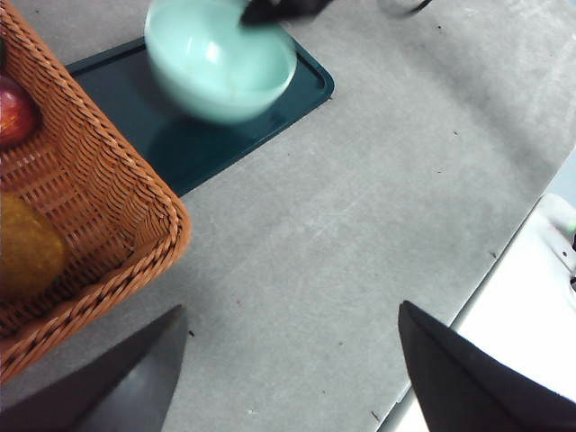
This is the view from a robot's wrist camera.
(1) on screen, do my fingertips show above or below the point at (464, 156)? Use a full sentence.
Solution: In the camera image, the fingertips are below the point at (464, 156).
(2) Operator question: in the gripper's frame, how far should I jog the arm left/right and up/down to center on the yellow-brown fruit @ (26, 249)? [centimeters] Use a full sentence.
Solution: The alignment correction needed for the yellow-brown fruit @ (26, 249) in the gripper frame is 16.7 centimeters to the left and 3.7 centimeters down.
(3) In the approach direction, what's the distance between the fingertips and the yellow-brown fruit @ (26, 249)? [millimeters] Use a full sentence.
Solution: In the pointing direction, the distance still to close between the jaws and the yellow-brown fruit @ (26, 249) is 126 millimeters.
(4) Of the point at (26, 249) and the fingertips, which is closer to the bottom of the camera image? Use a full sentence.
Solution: The fingertips are closer to the bottom edge than the point at (26, 249).
